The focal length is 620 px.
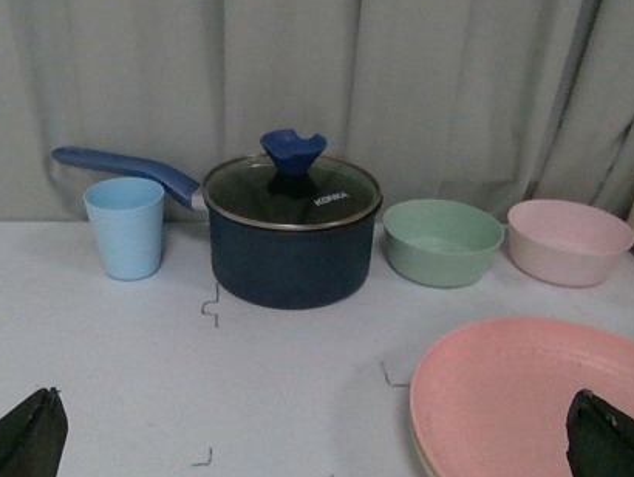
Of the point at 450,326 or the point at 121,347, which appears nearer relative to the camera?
the point at 121,347

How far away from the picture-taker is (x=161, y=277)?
0.605 metres

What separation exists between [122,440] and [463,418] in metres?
0.243

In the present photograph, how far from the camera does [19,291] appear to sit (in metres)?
0.565

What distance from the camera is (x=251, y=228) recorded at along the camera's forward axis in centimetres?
52.5

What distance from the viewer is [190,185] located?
613 mm

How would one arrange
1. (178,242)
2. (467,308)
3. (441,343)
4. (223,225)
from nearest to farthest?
(441,343), (223,225), (467,308), (178,242)

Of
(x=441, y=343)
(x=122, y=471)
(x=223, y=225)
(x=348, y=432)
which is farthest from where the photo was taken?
(x=223, y=225)

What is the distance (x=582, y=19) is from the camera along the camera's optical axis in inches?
24.54

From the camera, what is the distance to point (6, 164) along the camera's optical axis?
0.626 metres

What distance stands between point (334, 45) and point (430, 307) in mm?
264

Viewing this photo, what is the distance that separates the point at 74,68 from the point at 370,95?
29.0 centimetres

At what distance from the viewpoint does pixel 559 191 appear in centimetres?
71.4

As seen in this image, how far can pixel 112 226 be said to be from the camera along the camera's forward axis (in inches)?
21.89

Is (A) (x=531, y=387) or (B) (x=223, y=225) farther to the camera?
(B) (x=223, y=225)

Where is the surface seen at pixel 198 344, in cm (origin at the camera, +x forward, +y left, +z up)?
(51.9, 10.1, -9.1)

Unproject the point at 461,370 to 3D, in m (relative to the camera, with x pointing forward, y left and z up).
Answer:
(0.483, -0.109, -0.101)

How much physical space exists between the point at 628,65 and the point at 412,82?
0.685 ft

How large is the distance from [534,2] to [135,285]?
0.460 metres

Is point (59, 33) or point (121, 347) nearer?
point (121, 347)

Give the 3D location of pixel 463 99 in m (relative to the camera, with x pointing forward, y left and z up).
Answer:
(0.644, -0.144, 0.138)

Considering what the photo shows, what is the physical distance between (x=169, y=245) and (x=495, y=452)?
15.43 inches

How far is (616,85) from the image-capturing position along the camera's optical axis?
2.123ft
